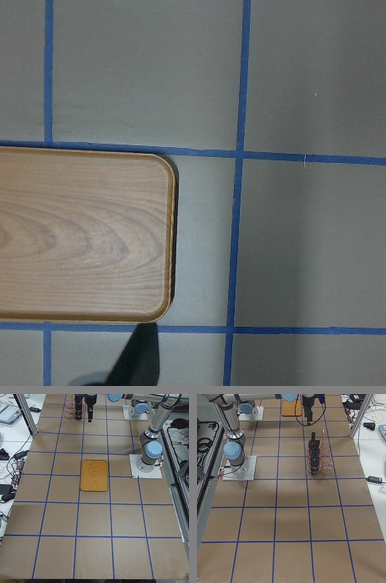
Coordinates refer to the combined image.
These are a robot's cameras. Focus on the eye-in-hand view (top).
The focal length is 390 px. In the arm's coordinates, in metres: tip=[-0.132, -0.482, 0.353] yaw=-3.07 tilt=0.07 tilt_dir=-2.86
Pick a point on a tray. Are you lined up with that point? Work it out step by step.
Tray: pixel (66, 232)
Going straight down, the gripper lands at: (233, 211)
Error right in the picture ≈ -0.218 m
Error up in the picture ≈ -0.021 m
Picture right, in the arm's axes = (cos(yaw), sin(yaw)) = (cos(-3.07), sin(-3.07)) = (-0.997, -0.072)
Picture up, in the arm's axes = (-sin(yaw), cos(yaw)) = (0.072, -0.997)
Move = error right × picture right + error up × picture up = -0.218 × (-0.997, -0.072) + (-0.021) × (0.072, -0.997) = (0.216, 0.037) m
New position = tip + move = (-0.132, -0.482) + (0.216, 0.037) = (0.084, -0.445) m
Length of the move = √(0.216² + 0.037²) = 0.219 m
Lined up (within 0.02 m)? 0.219 ≥ 0.02, so no
